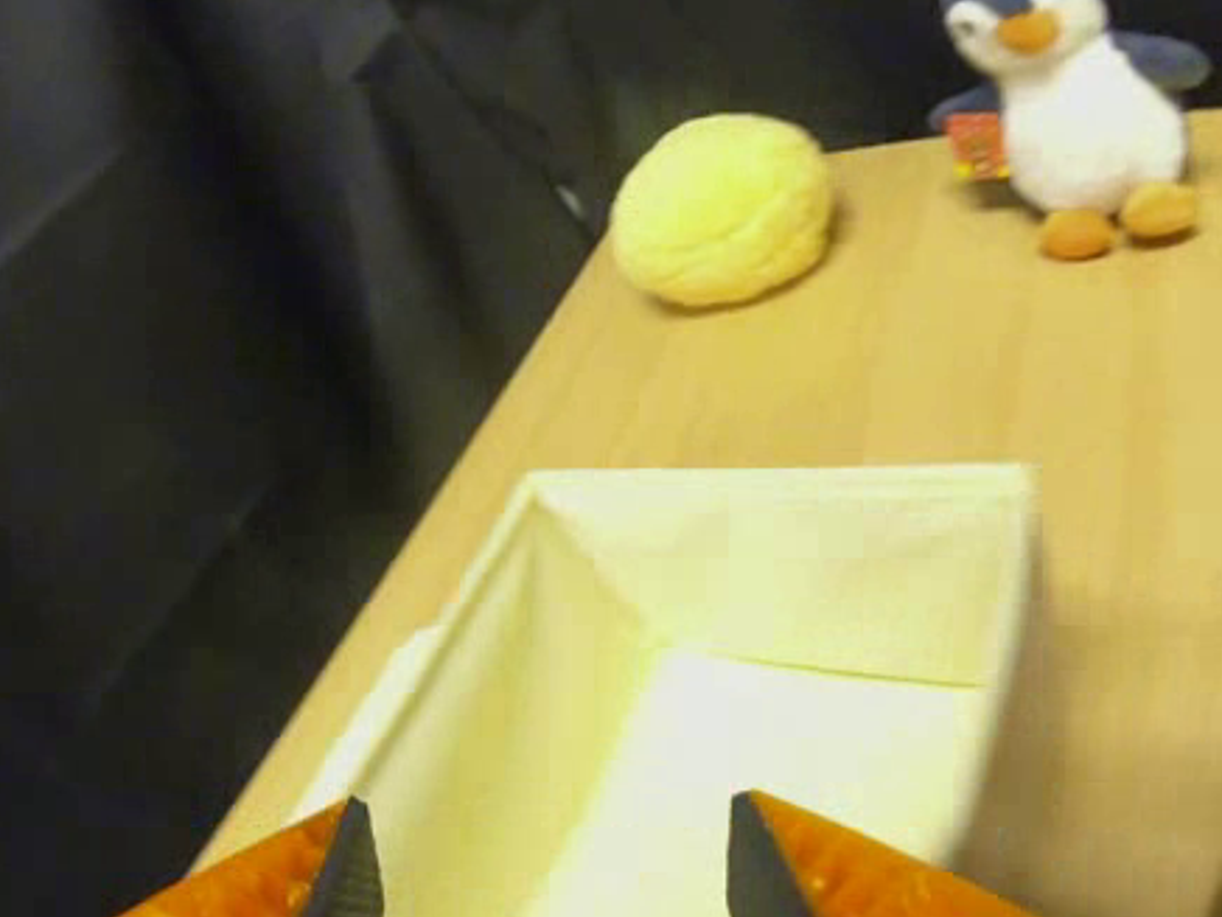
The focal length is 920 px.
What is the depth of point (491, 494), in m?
0.643
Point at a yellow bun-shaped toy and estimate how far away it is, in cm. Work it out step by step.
Pixel: (721, 200)
Opposite edges: (612, 211), (831, 211)
Apparent size = 831 - 612 = 219 px
Real size: about 15.2 cm
Distance from the camera = focal length * real size / apparent size = 920 * 15.2 / 219 = 63.9 cm
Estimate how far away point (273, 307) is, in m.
0.935
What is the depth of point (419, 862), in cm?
31.1
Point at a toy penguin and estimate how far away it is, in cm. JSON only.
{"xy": [1097, 130], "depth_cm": 44.9}
